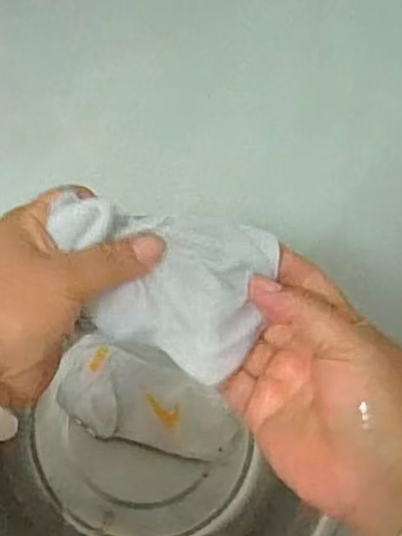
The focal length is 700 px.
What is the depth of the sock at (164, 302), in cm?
34.3
